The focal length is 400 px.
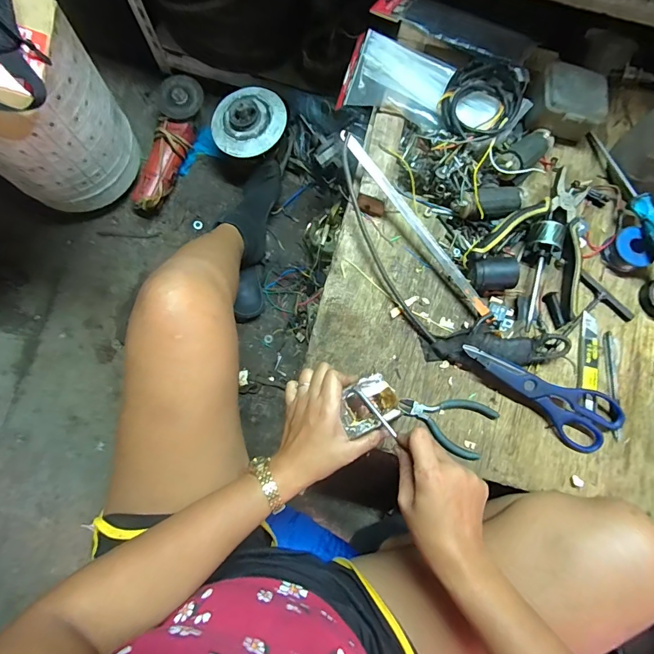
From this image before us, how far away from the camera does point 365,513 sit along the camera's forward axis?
0.75 metres

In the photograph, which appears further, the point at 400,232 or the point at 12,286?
the point at 12,286

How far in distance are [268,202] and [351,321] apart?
41.7cm

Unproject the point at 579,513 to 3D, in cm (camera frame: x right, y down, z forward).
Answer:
(25.9, 19.1, 40.5)

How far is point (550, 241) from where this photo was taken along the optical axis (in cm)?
49.8

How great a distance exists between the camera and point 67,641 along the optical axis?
30.1 centimetres

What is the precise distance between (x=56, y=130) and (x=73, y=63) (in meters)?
0.10

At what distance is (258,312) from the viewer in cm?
80.8

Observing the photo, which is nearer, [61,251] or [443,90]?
[443,90]

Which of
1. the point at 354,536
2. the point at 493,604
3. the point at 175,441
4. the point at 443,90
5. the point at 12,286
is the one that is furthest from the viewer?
the point at 12,286

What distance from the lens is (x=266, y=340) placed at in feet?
2.66

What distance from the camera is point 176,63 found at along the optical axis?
900mm

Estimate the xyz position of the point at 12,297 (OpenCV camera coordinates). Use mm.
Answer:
(-650, -61, 817)

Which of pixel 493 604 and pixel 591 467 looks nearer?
pixel 493 604

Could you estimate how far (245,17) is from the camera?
0.77 m

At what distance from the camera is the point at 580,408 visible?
479mm

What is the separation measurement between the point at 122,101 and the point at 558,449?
109.0cm

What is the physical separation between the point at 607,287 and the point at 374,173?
349 mm

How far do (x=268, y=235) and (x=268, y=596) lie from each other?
26.17 inches

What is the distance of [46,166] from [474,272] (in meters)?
0.71

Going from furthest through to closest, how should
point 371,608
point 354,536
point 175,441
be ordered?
point 354,536
point 371,608
point 175,441

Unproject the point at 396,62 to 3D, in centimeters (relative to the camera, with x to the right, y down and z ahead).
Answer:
(9.4, -35.6, 53.1)

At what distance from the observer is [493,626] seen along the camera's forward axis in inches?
12.44
